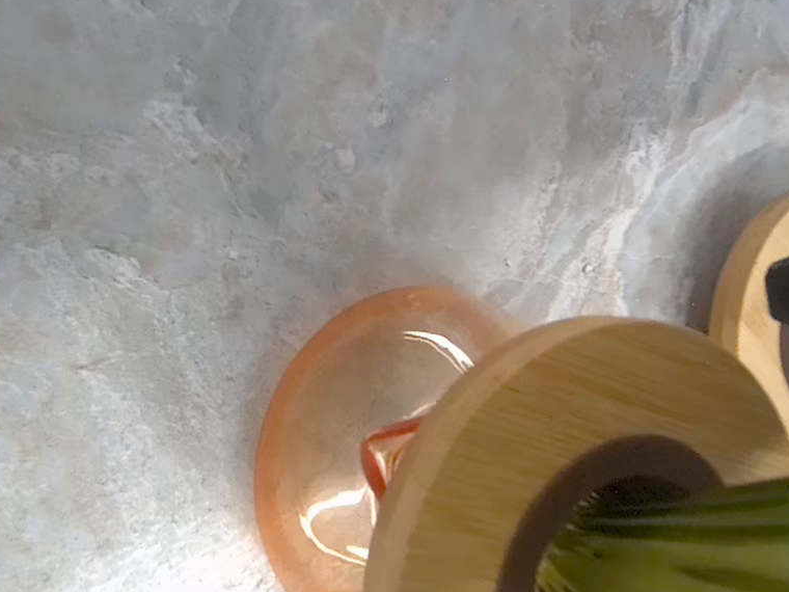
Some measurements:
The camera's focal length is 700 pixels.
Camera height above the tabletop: 7.9 inches
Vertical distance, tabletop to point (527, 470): 3.9 inches
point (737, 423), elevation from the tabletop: 3.9 inches
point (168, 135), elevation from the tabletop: 0.0 inches
